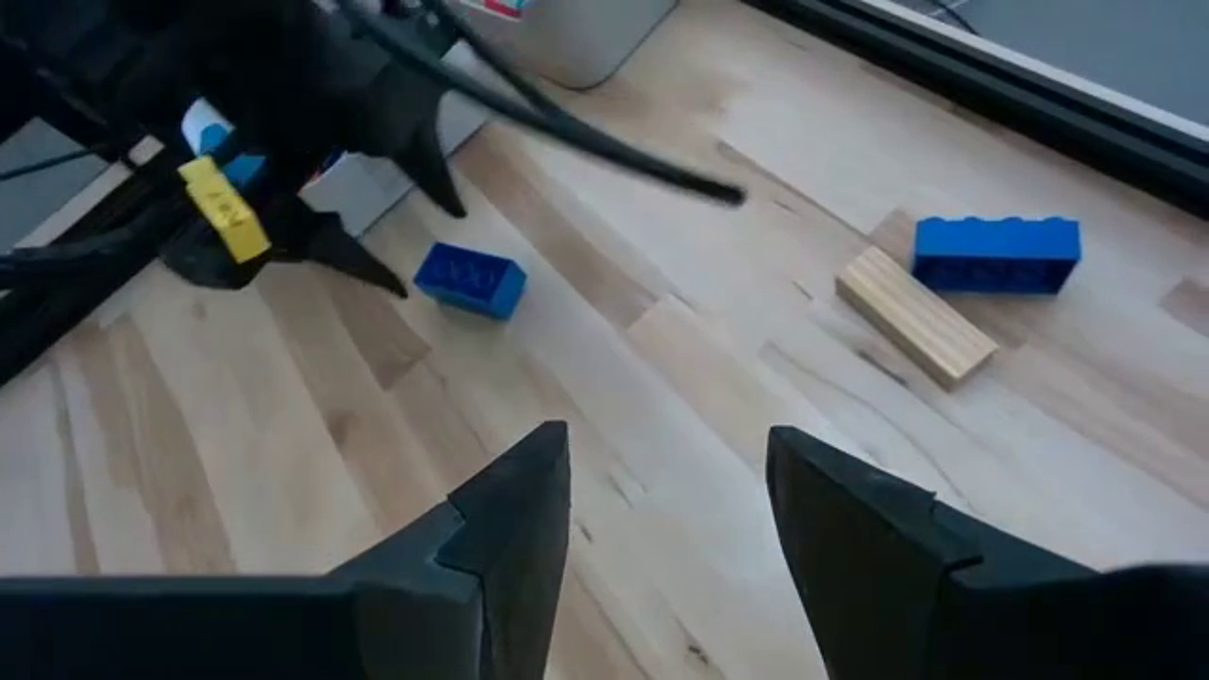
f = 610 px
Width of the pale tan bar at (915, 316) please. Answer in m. About 0.028 m across.
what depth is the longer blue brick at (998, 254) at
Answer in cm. About 26.6 cm.
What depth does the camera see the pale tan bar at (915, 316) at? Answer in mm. Close to 284 mm.
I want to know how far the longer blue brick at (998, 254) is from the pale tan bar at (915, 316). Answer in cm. Somewhere around 4.3 cm.
